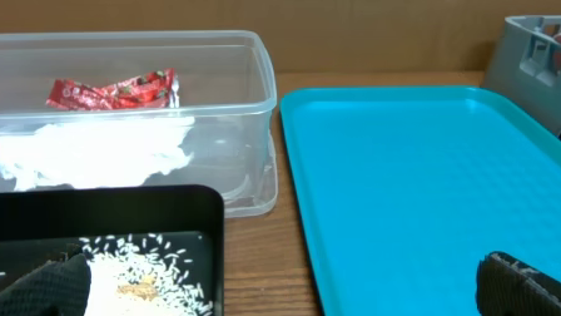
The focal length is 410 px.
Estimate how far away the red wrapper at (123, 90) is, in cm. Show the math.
Actual span ≈ 12.9 cm
Opposite edges: (50, 93), (176, 88)
Apparent span = sqrt((176 - 50)^2 + (93 - 88)^2) = 126 px
Distance = focal length * actual span / apparent span = 410 * 12.9 / 126 = 42.0 cm
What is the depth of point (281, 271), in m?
0.302
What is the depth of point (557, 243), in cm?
33.2
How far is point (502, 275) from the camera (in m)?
0.085
